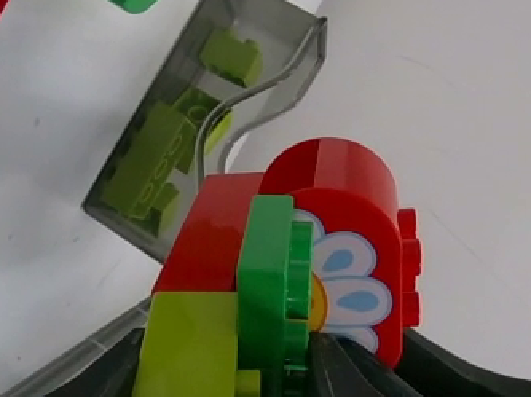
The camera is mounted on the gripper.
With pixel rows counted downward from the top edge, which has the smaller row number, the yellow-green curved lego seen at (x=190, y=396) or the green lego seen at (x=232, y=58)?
The green lego.
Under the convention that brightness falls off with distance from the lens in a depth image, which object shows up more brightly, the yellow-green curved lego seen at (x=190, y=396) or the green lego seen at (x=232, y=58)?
The yellow-green curved lego.
